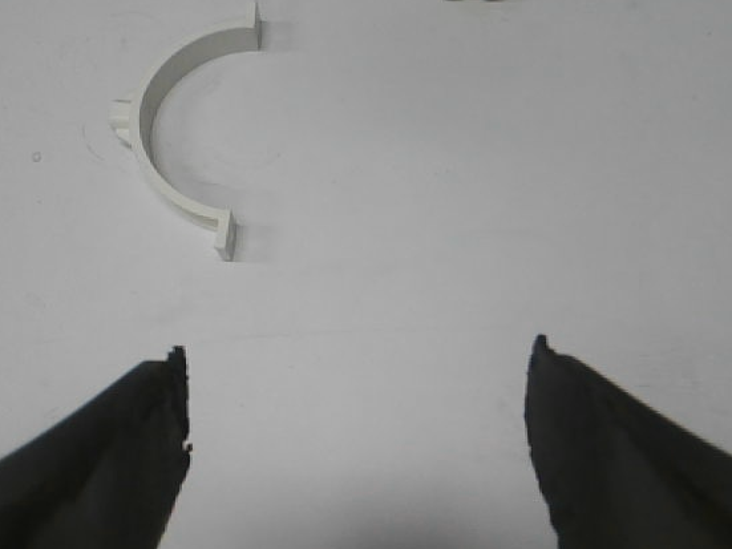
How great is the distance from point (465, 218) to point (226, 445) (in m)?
0.167

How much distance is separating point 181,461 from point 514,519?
0.748 ft

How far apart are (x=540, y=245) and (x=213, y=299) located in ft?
0.565

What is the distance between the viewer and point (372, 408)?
12.53 inches

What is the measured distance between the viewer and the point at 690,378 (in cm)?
32.5

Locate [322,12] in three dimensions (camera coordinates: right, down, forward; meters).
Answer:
(-0.026, -0.158, 0.387)

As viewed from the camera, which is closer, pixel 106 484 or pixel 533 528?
pixel 106 484

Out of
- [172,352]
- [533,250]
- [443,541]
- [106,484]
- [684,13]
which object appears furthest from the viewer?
[684,13]

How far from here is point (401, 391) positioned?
321 millimetres

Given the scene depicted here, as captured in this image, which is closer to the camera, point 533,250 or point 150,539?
point 150,539

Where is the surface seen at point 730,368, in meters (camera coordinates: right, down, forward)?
(0.178, 0.046, 0.327)

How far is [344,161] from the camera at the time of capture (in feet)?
1.173

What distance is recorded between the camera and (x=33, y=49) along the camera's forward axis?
374mm

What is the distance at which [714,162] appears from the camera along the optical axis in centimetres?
36.1

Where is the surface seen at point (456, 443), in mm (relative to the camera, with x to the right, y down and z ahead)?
(43, 80, 314)

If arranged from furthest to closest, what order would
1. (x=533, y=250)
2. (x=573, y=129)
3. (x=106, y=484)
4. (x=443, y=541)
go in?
(x=573, y=129)
(x=533, y=250)
(x=443, y=541)
(x=106, y=484)

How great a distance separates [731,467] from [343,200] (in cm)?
28.5

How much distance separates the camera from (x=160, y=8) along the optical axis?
386 mm

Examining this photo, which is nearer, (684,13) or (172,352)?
(172,352)

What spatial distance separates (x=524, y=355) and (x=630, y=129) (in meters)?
0.145

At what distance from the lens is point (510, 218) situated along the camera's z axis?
34.9 cm

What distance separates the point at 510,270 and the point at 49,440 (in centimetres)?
28.2

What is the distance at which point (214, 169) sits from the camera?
0.355 meters
